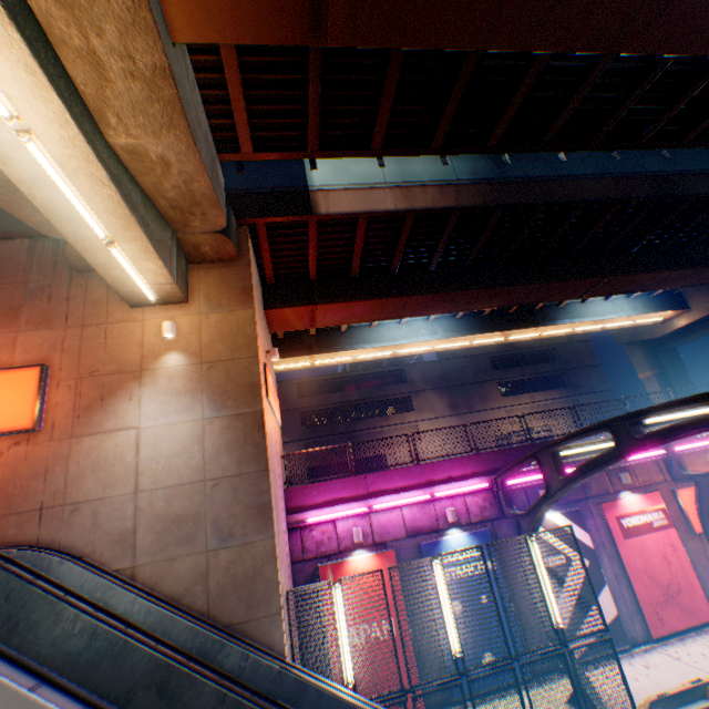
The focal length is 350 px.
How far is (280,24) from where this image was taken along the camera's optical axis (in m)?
5.75

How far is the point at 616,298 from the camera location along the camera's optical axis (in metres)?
23.4

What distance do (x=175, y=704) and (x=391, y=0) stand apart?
11.2 meters

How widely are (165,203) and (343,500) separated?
10.5 meters

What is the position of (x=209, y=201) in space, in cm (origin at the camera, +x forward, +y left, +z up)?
(835, 341, 361)

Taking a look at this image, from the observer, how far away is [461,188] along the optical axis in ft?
43.1

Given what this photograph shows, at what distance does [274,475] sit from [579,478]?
305 inches

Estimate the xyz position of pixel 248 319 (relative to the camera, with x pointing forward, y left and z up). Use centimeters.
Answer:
(1014, 303, 100)

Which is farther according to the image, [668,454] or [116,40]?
[668,454]

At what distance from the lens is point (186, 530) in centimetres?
805

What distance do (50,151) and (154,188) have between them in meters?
2.16

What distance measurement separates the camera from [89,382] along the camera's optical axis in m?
8.99

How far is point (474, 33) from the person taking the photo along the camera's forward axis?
637cm

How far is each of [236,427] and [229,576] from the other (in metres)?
3.29

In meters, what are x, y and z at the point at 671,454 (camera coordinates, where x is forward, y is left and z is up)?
(13.49, -12.08, -3.82)

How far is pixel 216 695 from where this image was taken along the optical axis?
5.21 m

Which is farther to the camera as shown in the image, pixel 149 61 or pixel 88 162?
pixel 88 162

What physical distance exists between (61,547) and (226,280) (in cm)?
742

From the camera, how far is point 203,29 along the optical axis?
5.63m

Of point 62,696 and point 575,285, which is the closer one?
point 62,696

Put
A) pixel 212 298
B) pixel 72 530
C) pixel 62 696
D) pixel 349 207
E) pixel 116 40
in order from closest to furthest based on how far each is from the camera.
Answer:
pixel 62 696 < pixel 116 40 < pixel 72 530 < pixel 212 298 < pixel 349 207

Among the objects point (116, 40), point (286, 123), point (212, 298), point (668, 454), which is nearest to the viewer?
point (116, 40)

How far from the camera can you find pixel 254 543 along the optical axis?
812cm
